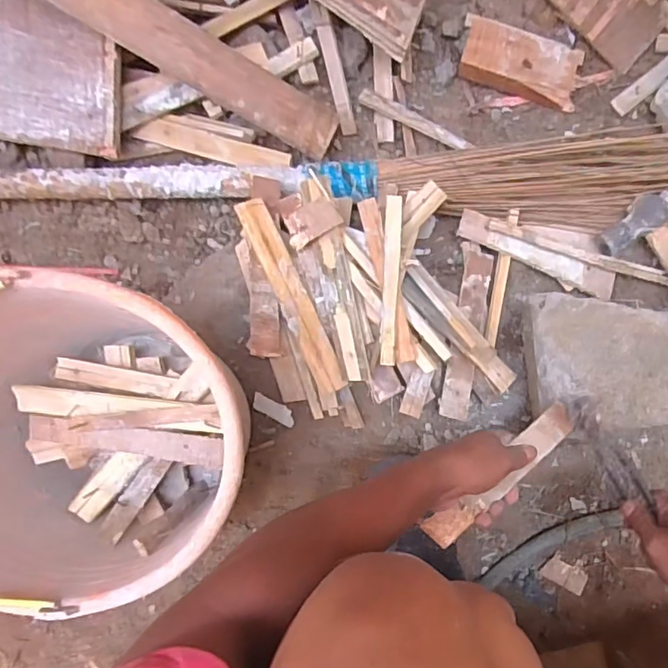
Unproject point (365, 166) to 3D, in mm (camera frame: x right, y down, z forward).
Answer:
(49, -191, 688)

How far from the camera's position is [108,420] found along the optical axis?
61.6 cm

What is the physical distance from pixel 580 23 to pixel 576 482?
59.3 centimetres

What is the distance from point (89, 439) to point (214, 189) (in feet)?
1.081

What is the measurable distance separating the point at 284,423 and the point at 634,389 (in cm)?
42.6

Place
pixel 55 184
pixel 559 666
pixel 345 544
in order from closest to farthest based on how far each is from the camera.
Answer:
pixel 345 544, pixel 559 666, pixel 55 184

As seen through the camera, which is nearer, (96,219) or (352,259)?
(352,259)

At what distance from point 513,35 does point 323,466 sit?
58.6cm

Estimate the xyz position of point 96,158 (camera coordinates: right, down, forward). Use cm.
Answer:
(-27.5, -20.0, 78.8)

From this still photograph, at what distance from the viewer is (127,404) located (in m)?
0.623

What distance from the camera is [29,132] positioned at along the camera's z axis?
30.77 inches

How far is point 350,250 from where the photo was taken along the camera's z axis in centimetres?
63.6

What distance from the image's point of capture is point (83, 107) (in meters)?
0.753

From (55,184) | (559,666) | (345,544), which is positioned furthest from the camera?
(55,184)

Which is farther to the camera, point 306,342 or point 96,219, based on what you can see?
point 96,219

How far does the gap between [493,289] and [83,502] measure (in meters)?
0.540

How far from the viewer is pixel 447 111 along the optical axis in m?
0.736

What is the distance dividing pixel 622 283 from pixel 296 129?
1.456ft

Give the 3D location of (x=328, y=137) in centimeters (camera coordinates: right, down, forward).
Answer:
(0.6, -22.6, 71.1)

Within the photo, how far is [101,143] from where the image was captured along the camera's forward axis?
754 millimetres

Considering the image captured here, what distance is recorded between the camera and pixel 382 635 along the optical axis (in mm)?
205

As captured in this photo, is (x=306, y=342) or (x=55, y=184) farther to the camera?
(x=55, y=184)

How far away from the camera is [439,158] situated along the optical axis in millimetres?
678
